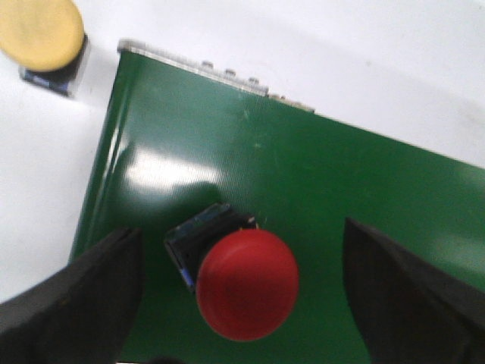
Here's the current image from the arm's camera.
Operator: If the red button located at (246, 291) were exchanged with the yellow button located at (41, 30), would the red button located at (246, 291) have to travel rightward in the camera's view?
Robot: No.
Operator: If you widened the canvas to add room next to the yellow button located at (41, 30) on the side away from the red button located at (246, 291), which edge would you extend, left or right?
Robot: Left.
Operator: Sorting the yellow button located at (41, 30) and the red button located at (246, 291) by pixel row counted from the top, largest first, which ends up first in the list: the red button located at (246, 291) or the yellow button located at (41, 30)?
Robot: The red button.
